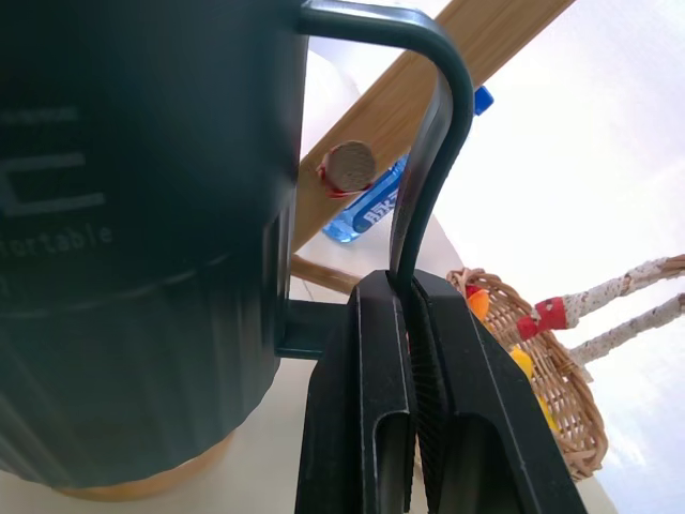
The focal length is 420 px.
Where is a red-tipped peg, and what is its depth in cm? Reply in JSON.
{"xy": [348, 165], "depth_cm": 14.5}
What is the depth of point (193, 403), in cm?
9.5
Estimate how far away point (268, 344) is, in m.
0.103
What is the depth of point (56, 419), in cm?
8.3
